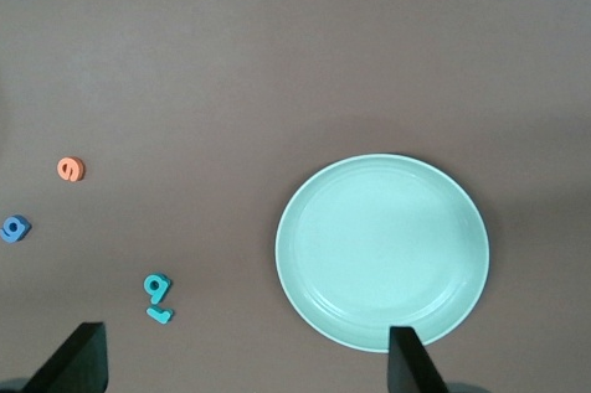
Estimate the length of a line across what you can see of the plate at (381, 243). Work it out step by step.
Actual size ≈ 19.8 cm
Edge pixels: (278, 272), (485, 231)
Apparent size = √((485 - 278)² + (272 - 231)²) = 211 px
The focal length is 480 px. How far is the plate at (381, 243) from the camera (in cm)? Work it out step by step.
Distance = focal length × actual size / apparent size = 480 × 19.8 / 211 = 45.0 cm
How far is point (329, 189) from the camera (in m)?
0.468
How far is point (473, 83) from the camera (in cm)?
43.3
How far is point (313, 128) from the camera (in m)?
0.466
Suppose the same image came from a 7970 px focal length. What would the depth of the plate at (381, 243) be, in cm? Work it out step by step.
Distance = focal length × actual size / apparent size = 7970 × 19.8 / 211 = 747.9 cm
